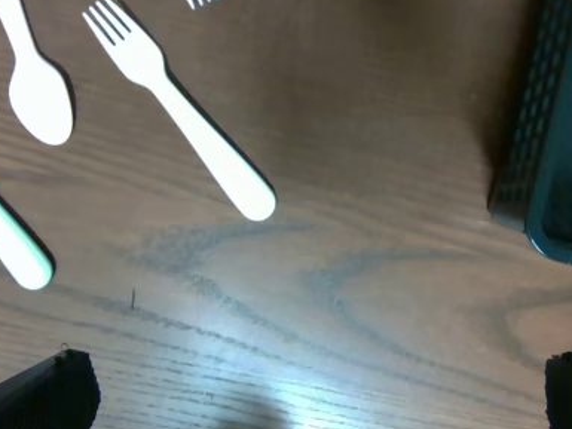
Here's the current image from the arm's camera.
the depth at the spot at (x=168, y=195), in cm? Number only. 30.0
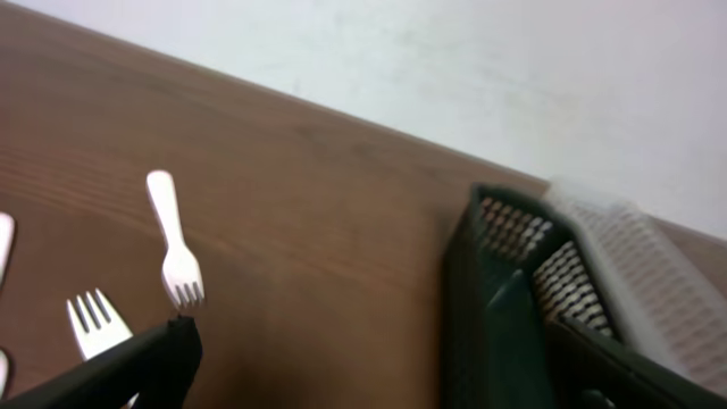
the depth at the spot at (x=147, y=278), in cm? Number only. 27.7
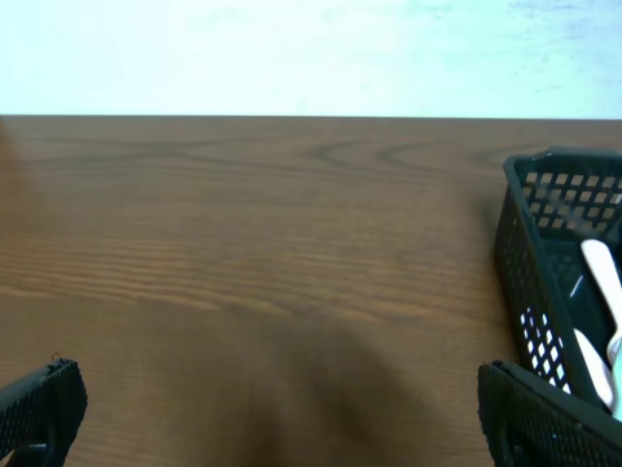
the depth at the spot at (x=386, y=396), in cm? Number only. 30.3
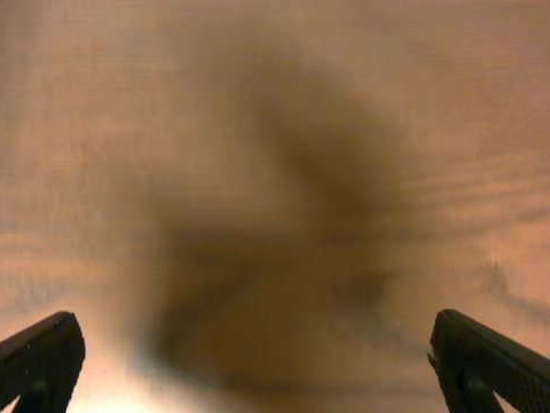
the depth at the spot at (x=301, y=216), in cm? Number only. 19.4
